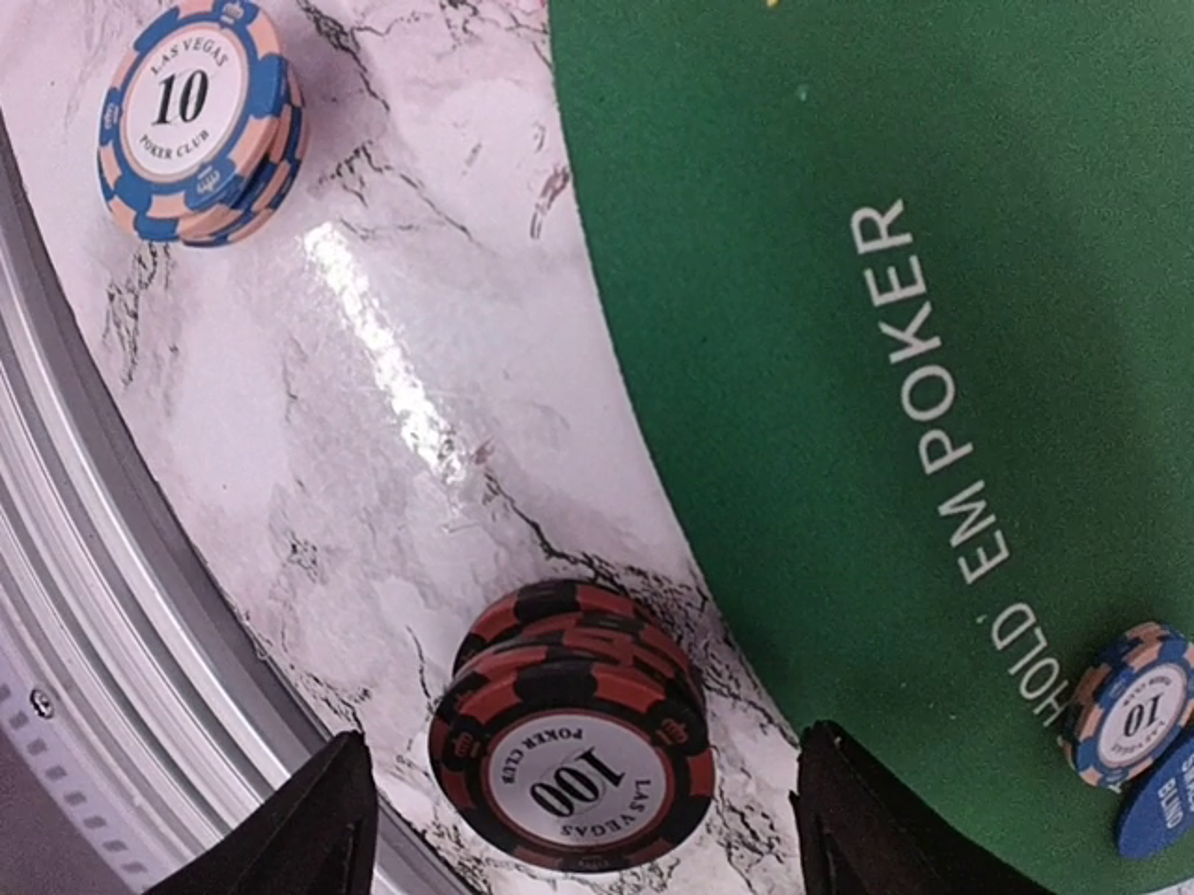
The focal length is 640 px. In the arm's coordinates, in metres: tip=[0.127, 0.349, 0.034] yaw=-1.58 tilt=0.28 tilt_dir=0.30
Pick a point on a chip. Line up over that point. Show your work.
Chip: at (196, 94)
Spot straight below the gripper: (589, 767)
Gap right in the image: about -0.062 m
Gap up in the image: about 0.108 m
Image right, in the arm's axes = (cos(yaw), sin(yaw)) = (cos(-1.58), sin(-1.58)) = (-0.009, -1.000)
Image up, in the arm's axes = (-sin(yaw), cos(yaw)) = (1.000, -0.009)
Move = gap right * image right + gap up * image up = -0.062 * (-0.009, -1.000) + 0.108 * (1.000, -0.009) = (0.109, 0.061) m
Target = tip + move = (0.127, 0.349) + (0.109, 0.061) = (0.236, 0.410) m
Distance to move = sqrt(0.109^2 + 0.061^2) = 0.125 m
Lined up to begin with (within 0.02 m)? 0.125 >= 0.02, so no
